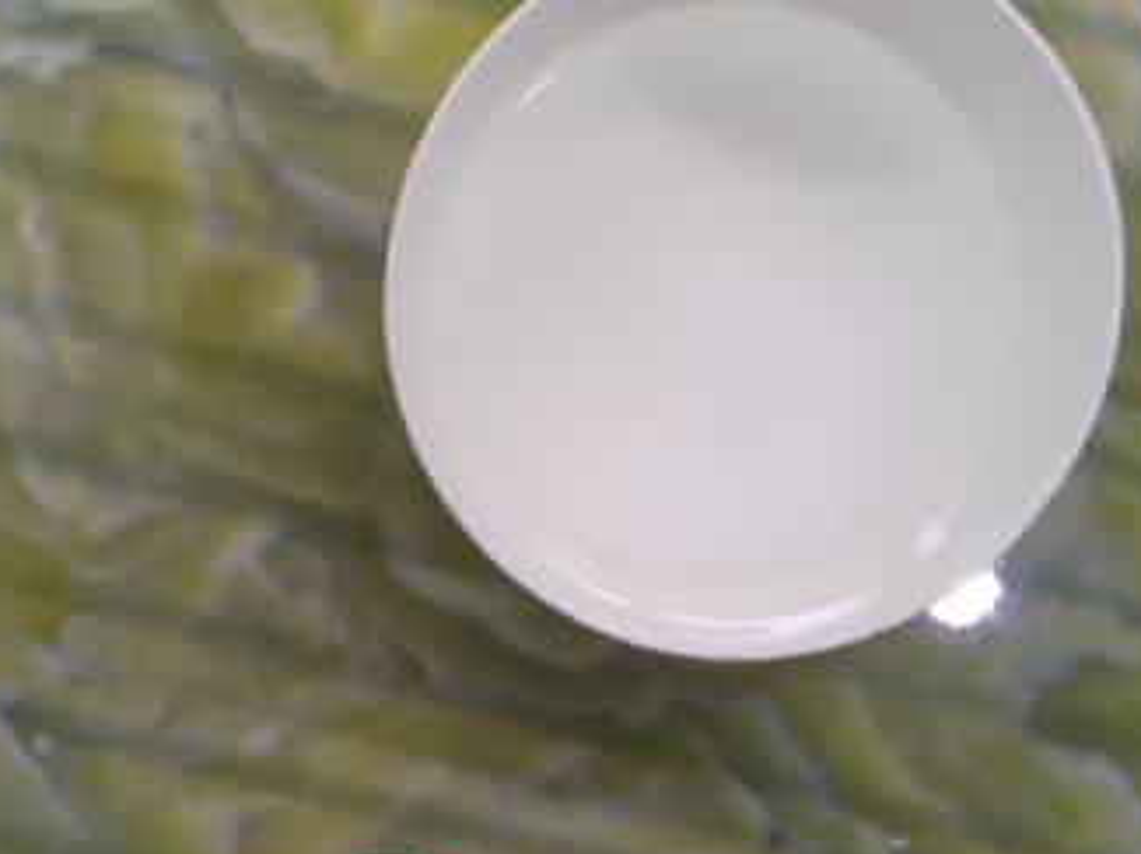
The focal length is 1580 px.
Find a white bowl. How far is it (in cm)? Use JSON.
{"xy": [750, 292], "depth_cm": 46.0}
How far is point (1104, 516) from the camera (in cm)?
49.4
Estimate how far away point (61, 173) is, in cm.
46.9
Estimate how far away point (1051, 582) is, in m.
0.50
